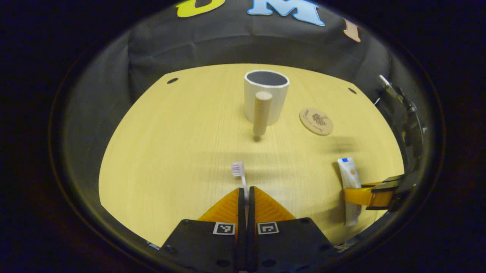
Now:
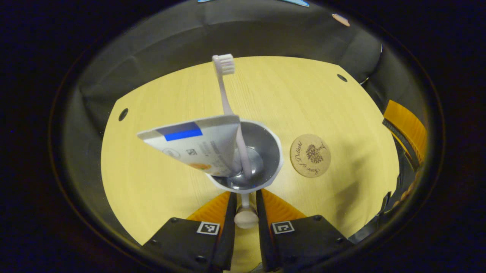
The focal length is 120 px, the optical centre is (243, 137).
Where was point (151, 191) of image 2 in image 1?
[173, 122]
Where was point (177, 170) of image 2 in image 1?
[209, 109]
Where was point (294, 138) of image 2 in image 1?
[303, 107]
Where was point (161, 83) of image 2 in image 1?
[210, 69]
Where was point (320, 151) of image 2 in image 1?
[323, 119]
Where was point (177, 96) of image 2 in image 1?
[223, 76]
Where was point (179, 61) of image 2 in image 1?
[227, 58]
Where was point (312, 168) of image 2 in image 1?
[317, 127]
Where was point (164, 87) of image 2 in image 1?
[213, 70]
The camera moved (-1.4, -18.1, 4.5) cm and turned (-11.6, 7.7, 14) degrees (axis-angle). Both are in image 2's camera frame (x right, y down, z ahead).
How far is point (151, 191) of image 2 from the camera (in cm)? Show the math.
Same point in image 1: (173, 122)
Lens distortion: too large to triangulate
Depth ~ 18.1 cm
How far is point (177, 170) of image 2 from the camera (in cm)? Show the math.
Same point in image 1: (209, 109)
Lens distortion: too large to triangulate
Depth ~ 20.4 cm
